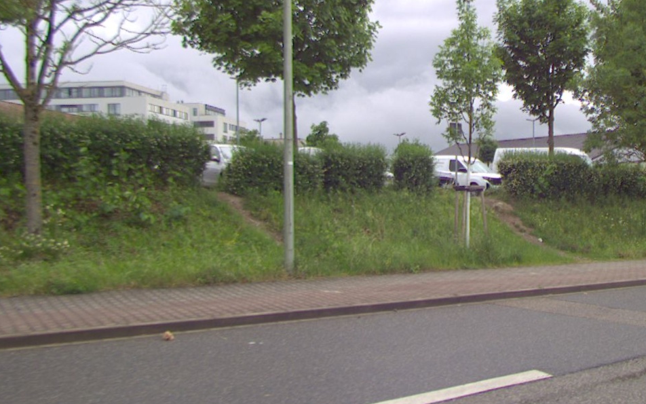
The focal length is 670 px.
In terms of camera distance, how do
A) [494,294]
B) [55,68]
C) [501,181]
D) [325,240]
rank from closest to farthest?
1. [494,294]
2. [55,68]
3. [325,240]
4. [501,181]

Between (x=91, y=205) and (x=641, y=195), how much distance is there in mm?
20679

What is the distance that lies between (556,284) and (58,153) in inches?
393

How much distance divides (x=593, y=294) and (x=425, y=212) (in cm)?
743

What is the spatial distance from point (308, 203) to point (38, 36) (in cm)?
719

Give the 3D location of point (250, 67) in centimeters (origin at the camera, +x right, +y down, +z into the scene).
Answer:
(-180, -336, 1820)

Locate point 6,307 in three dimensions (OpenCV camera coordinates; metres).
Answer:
(-4.00, 1.31, 9.51)

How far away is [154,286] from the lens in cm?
1113

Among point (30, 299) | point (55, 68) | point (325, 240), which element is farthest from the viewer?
point (325, 240)

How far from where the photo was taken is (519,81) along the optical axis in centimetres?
2432

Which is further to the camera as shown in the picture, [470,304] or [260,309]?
[470,304]

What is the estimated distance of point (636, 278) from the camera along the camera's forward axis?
12991 mm

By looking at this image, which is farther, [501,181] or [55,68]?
[501,181]

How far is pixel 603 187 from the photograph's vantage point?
24370 millimetres

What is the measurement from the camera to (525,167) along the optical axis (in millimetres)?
21457

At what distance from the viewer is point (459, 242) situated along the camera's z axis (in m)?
15.5

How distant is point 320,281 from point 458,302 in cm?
268

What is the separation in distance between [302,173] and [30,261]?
7388mm

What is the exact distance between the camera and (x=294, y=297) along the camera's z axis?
404 inches

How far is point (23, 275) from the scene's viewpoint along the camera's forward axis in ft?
35.3

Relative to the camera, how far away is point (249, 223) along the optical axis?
49.8 ft

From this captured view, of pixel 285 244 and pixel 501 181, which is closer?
pixel 285 244

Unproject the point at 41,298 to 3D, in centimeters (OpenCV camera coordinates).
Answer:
(-381, 129, 1012)
